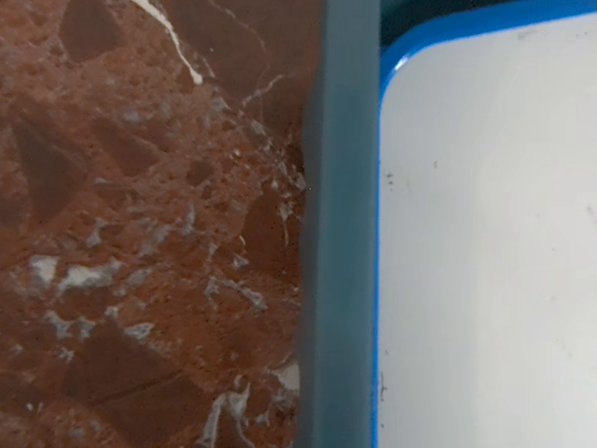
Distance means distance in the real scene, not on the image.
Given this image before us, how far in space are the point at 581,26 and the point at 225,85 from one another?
0.086m

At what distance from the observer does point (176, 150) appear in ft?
0.455

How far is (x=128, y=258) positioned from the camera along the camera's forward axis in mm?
131

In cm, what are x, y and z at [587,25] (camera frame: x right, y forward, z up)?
(6.3, 11.5, 4.0)

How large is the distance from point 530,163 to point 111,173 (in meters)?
0.101

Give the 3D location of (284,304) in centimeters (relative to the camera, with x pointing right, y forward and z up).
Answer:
(-0.3, 13.9, -2.1)

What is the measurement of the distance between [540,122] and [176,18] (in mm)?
95

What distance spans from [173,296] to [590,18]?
0.112 metres

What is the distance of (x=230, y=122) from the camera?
143 millimetres

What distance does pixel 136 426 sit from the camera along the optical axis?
12.5cm

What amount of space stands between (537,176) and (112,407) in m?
0.113

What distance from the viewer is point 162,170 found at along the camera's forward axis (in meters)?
0.137

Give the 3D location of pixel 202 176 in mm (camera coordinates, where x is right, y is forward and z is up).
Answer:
(-24, 139, 11)

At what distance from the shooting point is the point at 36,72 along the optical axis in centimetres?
13.3

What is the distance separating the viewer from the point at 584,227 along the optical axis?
0.370 ft

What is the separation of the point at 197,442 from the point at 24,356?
4.5 cm

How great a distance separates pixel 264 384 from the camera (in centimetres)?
13.5

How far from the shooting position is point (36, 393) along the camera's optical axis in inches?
4.76
